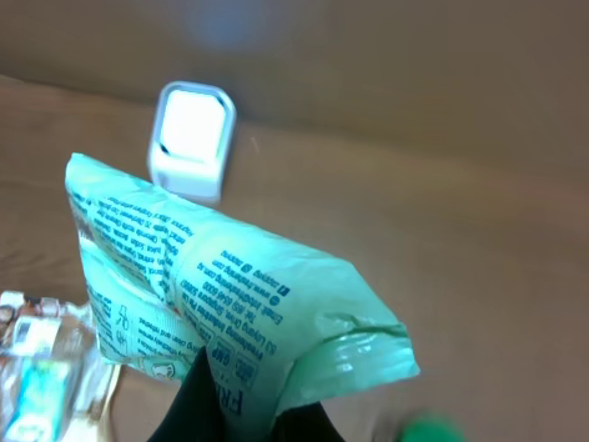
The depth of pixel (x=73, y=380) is 0.390 metres.
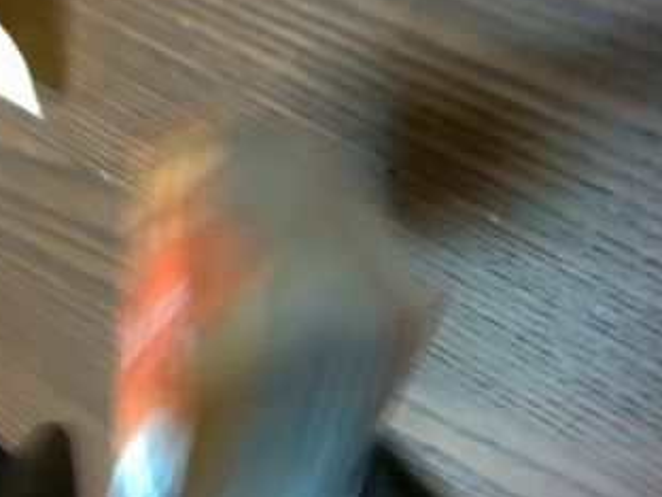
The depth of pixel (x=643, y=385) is 0.142 metres.
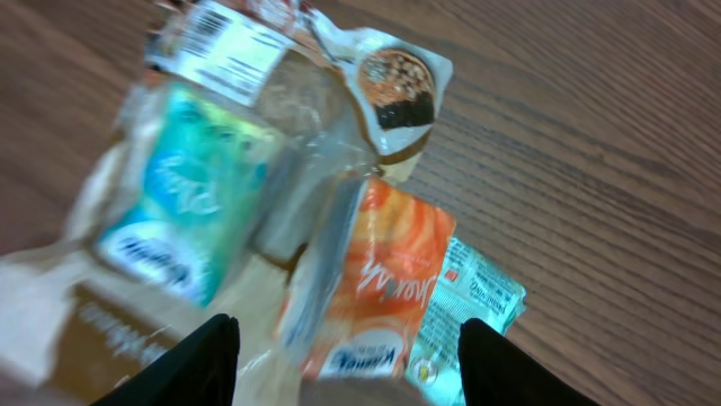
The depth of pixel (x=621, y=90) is 0.215 metres.
